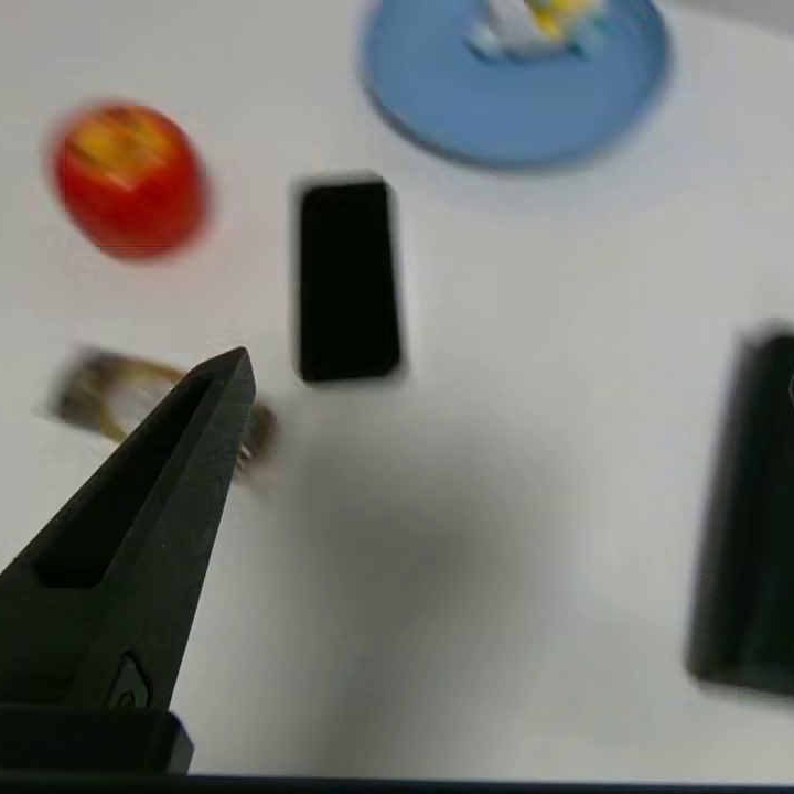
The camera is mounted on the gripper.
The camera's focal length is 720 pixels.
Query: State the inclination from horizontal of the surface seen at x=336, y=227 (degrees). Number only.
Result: 2
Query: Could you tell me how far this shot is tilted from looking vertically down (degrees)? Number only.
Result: 25
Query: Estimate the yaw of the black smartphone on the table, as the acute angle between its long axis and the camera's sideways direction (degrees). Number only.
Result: 87
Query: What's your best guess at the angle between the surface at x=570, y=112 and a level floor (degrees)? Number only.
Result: 6
